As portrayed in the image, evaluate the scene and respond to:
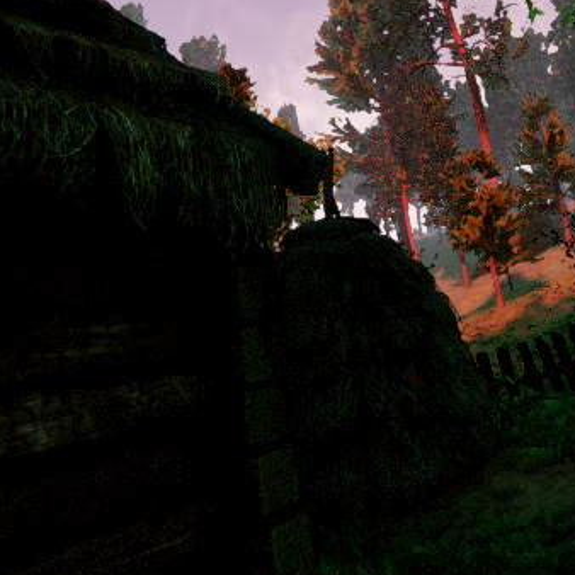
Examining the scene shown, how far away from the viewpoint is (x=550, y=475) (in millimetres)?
4567

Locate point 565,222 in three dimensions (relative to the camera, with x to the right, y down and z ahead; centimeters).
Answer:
(2926, -689, 5307)

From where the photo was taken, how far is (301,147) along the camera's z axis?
3384 millimetres

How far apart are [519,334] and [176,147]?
29779 millimetres

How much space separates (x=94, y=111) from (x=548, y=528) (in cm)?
399

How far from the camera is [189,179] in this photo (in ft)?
10.2

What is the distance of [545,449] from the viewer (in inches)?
212

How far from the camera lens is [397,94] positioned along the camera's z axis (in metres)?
66.6

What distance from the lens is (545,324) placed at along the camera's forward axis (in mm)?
27402

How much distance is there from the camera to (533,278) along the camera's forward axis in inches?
1833

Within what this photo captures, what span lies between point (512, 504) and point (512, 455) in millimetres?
1100

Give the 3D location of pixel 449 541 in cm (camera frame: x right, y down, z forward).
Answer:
(129, 196, 429)

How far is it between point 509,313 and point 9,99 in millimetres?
35548

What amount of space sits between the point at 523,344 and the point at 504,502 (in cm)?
608

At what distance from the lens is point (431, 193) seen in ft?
202

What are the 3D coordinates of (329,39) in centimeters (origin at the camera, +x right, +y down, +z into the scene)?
(599, -3456, 7287)

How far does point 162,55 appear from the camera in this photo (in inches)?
180

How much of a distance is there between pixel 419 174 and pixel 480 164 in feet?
93.3
